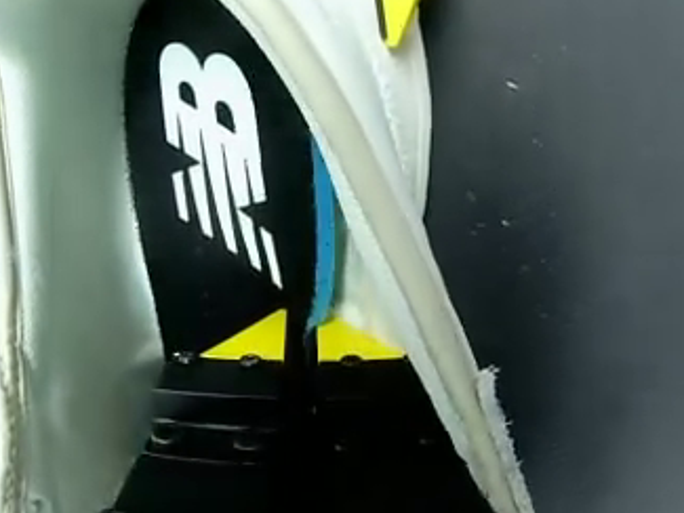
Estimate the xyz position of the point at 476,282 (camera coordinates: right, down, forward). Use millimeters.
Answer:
(41, 9, 131)

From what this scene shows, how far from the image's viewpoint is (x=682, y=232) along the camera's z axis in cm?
10.8

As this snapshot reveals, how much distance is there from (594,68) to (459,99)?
0.042 meters

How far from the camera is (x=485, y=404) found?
0.248 feet

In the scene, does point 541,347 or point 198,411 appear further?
point 541,347

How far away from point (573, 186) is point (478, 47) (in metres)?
0.049

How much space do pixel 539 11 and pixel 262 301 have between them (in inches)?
4.46

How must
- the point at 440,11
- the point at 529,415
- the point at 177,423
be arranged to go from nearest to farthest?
the point at 177,423 < the point at 440,11 < the point at 529,415

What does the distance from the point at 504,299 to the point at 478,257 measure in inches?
0.63

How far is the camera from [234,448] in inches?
2.99

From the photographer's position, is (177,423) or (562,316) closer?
(177,423)

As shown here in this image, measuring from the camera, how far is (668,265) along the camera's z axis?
0.113 meters

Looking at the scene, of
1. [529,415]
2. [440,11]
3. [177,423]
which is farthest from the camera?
[529,415]

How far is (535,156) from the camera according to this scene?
0.383 ft

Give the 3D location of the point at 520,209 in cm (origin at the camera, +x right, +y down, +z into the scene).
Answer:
(5.2, -1.2, 12.2)

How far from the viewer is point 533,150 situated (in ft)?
0.382

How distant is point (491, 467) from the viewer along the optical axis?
74mm

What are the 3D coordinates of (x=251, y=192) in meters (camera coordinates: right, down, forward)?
(-0.023, -0.016, 0.111)

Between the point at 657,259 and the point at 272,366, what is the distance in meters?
0.114

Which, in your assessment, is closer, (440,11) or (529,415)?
(440,11)

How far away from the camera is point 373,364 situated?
94mm

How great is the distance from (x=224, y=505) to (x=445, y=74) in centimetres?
11.8

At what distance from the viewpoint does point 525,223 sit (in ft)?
0.403
